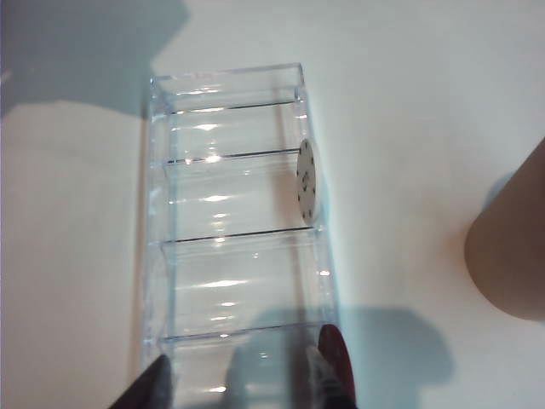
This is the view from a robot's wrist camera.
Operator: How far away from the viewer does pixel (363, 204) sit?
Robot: Looks like 186 millimetres.
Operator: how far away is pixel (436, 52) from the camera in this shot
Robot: The depth is 219 millimetres.
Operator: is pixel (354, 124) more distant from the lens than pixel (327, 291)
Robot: yes
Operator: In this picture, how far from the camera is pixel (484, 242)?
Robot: Depth: 155 millimetres.
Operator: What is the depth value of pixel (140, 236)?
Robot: Estimated at 184 millimetres.
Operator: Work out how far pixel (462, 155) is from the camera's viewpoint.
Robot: Roughly 194 millimetres from the viewpoint.
